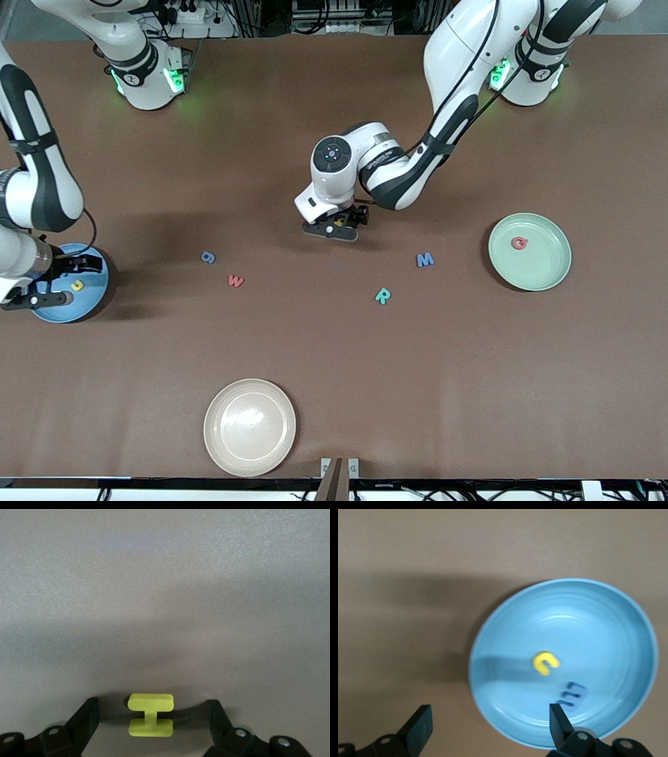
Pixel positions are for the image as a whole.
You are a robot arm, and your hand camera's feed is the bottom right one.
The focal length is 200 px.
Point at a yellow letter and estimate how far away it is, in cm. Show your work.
Position in the image: (540, 664)
Edges: (537, 670), (553, 655)
Size in pixels = sqrt((553 - 537)**2 + (670 - 655)**2) = 22 px
True size ~ 2.4 cm
Depth = focal length * true size / size in pixels = 200 * 2.4 / 22 = 21.8 cm
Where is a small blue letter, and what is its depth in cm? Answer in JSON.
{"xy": [573, 694], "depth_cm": 23.6}
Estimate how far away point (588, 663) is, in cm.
22.7
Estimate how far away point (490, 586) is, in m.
0.20
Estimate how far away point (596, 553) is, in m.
0.20
